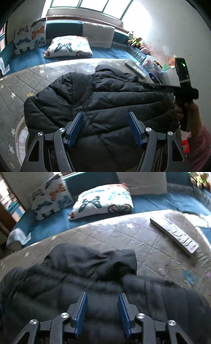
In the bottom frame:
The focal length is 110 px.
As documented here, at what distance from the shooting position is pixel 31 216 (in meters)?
1.136

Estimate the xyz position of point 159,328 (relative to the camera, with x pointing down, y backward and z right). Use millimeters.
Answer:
(50, -58, 41)

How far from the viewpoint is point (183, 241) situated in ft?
0.636

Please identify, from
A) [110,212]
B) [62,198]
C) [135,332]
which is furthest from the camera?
[62,198]

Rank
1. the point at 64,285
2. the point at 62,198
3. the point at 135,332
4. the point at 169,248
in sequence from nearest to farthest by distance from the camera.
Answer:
the point at 135,332
the point at 64,285
the point at 169,248
the point at 62,198

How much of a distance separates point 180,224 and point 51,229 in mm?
1066

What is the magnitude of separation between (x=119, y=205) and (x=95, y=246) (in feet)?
2.216

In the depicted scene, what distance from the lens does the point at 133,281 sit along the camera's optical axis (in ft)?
0.470

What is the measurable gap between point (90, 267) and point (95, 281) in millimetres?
24

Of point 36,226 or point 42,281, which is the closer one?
point 42,281

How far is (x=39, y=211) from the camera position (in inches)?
44.90

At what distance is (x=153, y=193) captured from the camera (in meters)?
0.984

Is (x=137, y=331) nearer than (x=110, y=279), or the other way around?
(x=137, y=331)

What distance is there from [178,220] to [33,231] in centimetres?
140.8

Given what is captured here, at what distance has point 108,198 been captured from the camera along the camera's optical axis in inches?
33.01

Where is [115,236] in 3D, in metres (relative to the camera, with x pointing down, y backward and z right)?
(-0.053, -0.262, 0.025)

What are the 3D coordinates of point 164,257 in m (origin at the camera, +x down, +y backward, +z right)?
(-0.004, -0.199, 0.122)

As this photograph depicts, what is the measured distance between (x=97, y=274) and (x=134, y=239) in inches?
5.24

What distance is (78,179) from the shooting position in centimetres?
105.8

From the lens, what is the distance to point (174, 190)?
975 millimetres

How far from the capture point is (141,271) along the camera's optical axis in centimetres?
19.2

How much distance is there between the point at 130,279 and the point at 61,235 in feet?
0.863

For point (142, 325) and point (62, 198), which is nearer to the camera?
point (142, 325)
